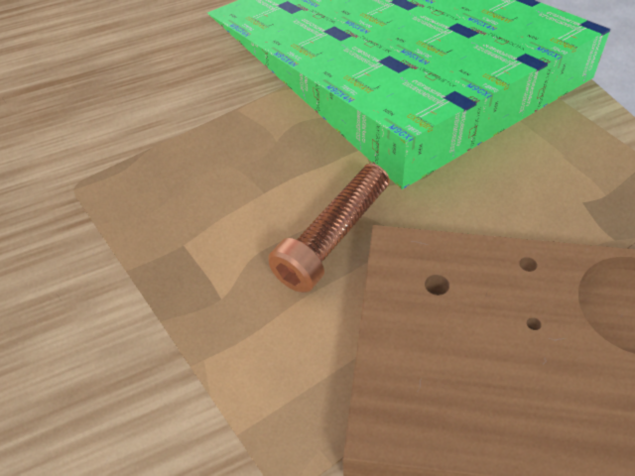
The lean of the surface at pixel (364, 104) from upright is 80 degrees.
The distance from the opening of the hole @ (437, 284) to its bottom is 1.3 cm.
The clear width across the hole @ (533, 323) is 0.6 cm.
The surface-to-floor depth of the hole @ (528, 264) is 0.5 cm.
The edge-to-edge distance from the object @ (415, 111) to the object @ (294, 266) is 0.9 cm.
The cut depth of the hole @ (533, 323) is 0.7 cm.
